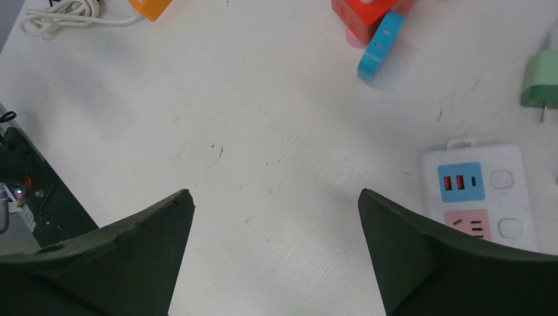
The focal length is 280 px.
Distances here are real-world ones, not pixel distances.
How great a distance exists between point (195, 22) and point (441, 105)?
0.352 m

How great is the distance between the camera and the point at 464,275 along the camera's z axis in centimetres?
6.5

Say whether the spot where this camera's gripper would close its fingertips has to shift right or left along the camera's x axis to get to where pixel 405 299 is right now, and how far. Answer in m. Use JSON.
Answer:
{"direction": "right", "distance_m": 0.044}

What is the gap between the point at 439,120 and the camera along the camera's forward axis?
290 millimetres

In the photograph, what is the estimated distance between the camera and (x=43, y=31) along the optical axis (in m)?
0.529

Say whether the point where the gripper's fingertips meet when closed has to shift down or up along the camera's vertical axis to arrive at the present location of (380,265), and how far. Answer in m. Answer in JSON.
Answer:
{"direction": "down", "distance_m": 0.026}

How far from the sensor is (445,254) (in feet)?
0.237

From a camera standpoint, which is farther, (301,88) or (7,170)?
(7,170)

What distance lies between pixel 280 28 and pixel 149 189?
0.980 ft

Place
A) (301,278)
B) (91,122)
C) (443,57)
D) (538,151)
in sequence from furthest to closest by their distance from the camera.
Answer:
(91,122) → (301,278) → (443,57) → (538,151)

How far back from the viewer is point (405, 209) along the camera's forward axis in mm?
111

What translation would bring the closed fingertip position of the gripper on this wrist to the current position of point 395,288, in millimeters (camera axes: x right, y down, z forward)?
(44, 29, -46)

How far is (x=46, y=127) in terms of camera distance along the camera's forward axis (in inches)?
21.28

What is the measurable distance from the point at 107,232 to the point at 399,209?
0.104 meters

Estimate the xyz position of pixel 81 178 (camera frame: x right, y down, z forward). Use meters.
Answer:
(-0.345, 0.032, 0.490)

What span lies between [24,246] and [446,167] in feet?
2.351

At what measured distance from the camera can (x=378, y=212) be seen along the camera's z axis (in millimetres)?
121

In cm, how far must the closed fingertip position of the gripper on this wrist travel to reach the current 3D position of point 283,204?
20.0

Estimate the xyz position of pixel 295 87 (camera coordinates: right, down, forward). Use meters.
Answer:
(0.020, -0.091, 0.352)

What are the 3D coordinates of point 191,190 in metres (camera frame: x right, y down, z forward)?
(-0.124, 0.042, 0.399)

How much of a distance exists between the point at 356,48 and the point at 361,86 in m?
0.046

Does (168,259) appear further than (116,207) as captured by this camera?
No

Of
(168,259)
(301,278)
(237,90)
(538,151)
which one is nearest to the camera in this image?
(168,259)

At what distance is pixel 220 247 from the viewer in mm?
375

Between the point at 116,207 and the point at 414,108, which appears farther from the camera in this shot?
the point at 116,207

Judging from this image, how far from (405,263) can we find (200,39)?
16.35 inches

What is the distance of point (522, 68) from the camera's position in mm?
267
